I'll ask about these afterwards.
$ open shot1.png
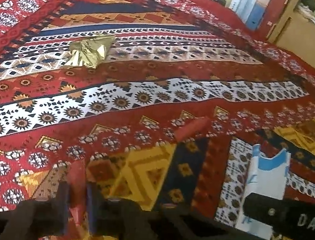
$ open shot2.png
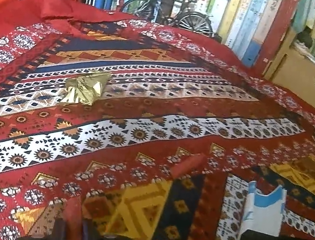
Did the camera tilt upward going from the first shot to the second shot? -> Yes.
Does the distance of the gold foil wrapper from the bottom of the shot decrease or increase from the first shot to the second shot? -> Decrease.
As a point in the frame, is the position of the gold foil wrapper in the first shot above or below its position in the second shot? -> Above.
